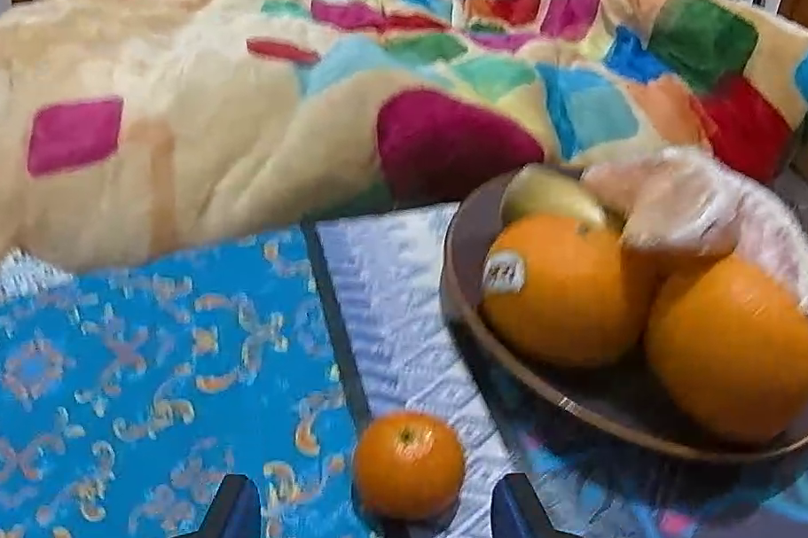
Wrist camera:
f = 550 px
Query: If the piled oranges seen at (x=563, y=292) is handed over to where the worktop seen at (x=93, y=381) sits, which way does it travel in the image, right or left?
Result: left
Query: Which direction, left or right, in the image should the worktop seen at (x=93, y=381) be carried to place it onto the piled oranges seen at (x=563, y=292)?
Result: right
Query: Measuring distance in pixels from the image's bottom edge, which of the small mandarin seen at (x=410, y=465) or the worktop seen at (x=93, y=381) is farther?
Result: the worktop
